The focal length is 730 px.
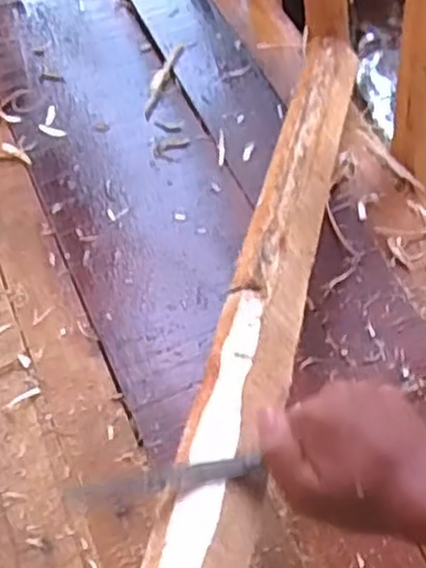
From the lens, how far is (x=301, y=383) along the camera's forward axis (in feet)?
2.13

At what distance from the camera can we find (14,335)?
722 millimetres

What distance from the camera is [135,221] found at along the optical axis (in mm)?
778

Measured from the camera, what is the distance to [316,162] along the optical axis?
0.69 metres

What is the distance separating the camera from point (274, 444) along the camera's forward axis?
0.41m

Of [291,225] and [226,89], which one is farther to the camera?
[226,89]

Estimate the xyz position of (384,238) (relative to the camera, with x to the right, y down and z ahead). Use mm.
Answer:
(170, -45, 728)

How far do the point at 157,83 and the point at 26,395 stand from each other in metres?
0.41

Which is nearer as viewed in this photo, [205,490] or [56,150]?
[205,490]

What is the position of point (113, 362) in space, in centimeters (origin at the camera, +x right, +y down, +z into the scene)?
(-9.0, 7.3, 68.1)

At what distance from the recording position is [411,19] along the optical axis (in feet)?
2.21

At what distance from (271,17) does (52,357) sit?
52.1 cm

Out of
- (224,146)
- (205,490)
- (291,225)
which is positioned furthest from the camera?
(224,146)

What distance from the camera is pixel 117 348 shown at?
0.69 metres

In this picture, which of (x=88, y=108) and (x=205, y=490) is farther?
(x=88, y=108)

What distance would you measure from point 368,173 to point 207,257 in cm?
19.4

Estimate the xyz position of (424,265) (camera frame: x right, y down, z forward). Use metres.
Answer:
(0.205, -0.018, 0.708)

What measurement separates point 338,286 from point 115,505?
28.8cm

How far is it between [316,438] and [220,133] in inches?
19.65

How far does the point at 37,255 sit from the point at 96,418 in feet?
0.66

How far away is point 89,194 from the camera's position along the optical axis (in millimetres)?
809

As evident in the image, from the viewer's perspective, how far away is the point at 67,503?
2.005ft

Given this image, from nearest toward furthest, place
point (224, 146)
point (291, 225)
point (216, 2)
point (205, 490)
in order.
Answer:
point (205, 490), point (291, 225), point (224, 146), point (216, 2)
